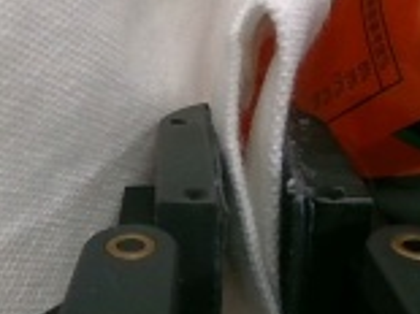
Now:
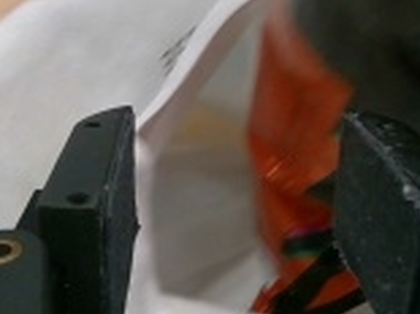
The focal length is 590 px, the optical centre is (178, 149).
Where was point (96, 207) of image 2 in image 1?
on the gripper
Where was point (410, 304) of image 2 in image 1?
on the gripper
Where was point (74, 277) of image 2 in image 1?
on the gripper
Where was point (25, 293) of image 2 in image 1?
on the gripper
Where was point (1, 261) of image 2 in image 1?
on the gripper
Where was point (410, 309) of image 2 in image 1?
on the gripper
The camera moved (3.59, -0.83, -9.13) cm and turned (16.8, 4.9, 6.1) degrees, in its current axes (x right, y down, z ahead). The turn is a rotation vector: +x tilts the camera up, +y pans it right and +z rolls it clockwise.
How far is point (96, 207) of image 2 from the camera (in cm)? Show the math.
In image 1: it moves with the camera, so can't triangulate
Depth by eye ~ 7.8 cm
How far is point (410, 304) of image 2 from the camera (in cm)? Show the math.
In image 1: it moves with the camera, so can't triangulate
Depth by eye ~ 8.1 cm
